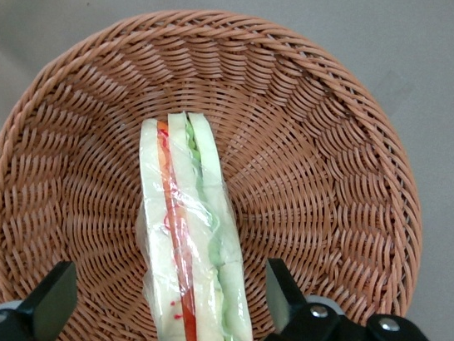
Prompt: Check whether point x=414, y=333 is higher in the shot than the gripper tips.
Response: No.

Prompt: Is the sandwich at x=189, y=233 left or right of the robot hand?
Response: Looks like right.

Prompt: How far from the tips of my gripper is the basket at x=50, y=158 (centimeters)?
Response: Estimated at 13.7 cm.

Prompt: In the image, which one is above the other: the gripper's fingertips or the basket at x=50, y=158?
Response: In the image, the basket at x=50, y=158 is above the gripper's fingertips.

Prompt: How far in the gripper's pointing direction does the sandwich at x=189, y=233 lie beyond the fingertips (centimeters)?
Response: The sandwich at x=189, y=233: 1.2 cm.

